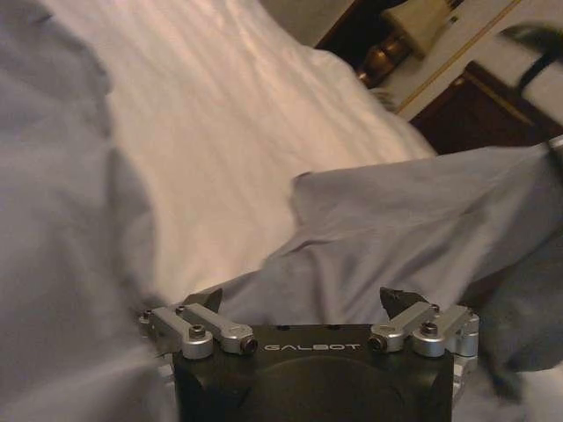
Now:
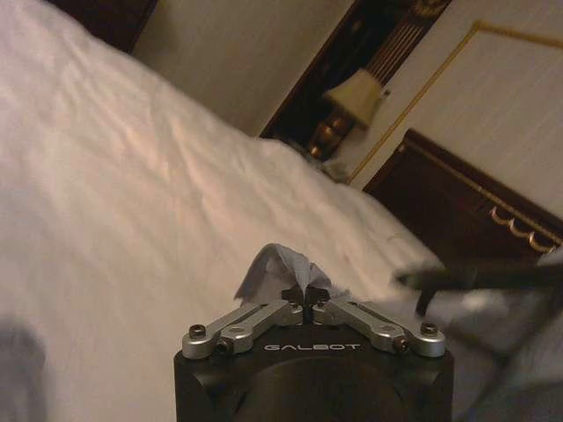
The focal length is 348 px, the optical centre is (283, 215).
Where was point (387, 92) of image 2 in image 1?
[454, 18]
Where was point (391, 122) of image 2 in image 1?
[453, 53]
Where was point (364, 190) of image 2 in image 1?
[411, 122]
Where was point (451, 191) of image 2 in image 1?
[505, 132]
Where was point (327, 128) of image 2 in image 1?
[381, 53]
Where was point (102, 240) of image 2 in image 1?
[162, 48]
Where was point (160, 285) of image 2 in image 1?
[217, 105]
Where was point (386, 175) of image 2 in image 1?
[436, 110]
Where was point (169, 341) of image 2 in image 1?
[225, 147]
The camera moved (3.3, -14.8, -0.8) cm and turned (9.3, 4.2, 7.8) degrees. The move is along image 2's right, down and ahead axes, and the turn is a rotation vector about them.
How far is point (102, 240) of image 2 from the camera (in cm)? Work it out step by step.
Same point in image 1: (162, 48)
Lens distortion: small
Corrected for the turn = (162, 48) rotated by (-9.3, -4.2, -7.8) degrees = (123, 128)
Parallax in y = 128 - 240 = -112 px
Pixels from centre = 128 - 215 = -87 px
Depth = (focal length * move down - pixels from centre * move ahead) / parallax = (348 * (-14.8) - (-87) * (-0.8)) / (-112) = (-5150.4 - 69.6) / (-112) = -5220 / (-112) = 46.6 cm
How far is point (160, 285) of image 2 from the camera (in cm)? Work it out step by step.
Same point in image 1: (217, 105)
Lens distortion: small
Corrected for the turn = (217, 105) rotated by (-9.3, -4.2, -7.8) degrees = (183, 174)
Parallax in y = 174 - 285 = -111 px
Pixels from centre = 174 - 215 = -41 px
Depth = (focal length * move down - pixels from centre * move ahead) / parallax = (348 * (-14.8) - (-41) * (-0.8)) / (-111) = (-5150.4 - 32.8) / (-111) = -5183.2 / (-111) = 46.7 cm
